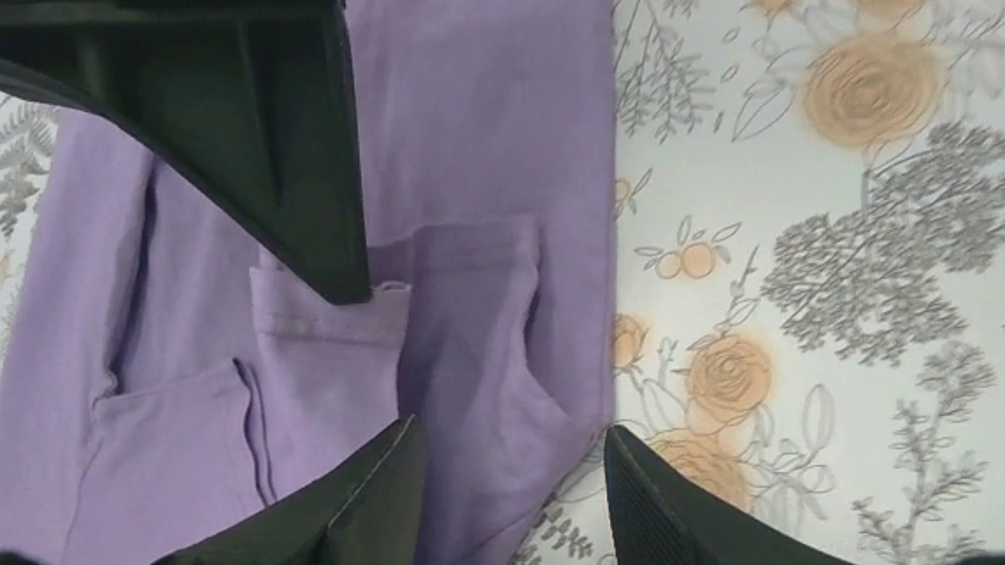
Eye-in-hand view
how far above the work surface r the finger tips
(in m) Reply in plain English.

The drop is 0.097 m.

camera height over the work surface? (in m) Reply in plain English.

It's 0.232 m up.

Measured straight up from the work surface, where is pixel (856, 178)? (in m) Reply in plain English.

It's 0.000 m up.

